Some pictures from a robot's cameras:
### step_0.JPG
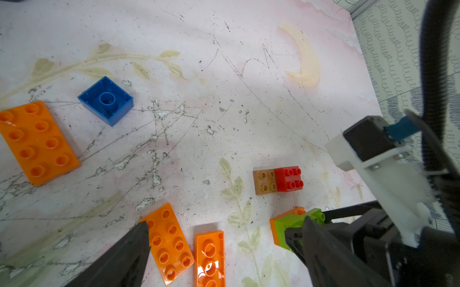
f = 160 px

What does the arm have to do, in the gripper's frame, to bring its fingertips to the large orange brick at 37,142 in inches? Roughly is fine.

left 6 / up 1 / forward 2

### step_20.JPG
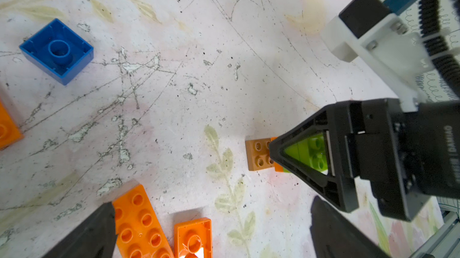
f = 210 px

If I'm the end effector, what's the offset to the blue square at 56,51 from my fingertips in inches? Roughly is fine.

left 5 / up 2 / forward 4

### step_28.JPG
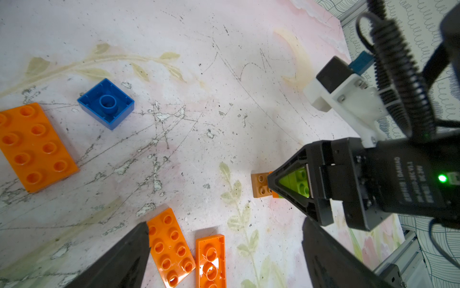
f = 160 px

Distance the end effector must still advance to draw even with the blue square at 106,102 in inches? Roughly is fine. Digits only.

4

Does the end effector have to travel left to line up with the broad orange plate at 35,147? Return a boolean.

True

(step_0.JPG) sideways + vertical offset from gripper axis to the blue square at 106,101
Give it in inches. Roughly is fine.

left 5 / up 2

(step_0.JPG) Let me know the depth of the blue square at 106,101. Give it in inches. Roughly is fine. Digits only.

6

